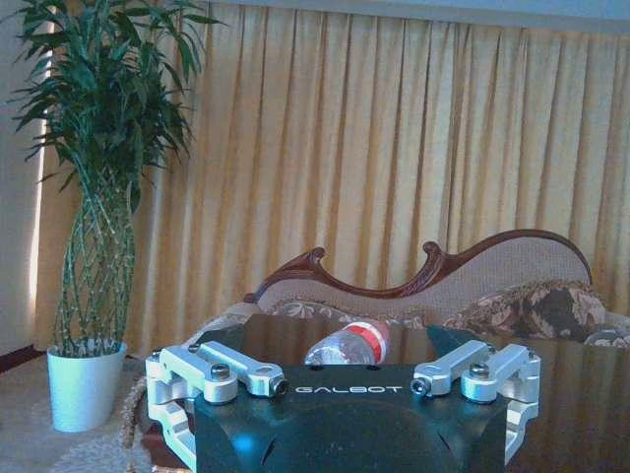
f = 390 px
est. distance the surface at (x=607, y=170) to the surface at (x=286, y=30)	2.21 m
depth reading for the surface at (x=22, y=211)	2.31 m
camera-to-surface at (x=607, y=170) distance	2.42 m
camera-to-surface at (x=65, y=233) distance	2.40 m
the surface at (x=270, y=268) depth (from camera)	2.44 m
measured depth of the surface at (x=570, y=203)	2.42 m
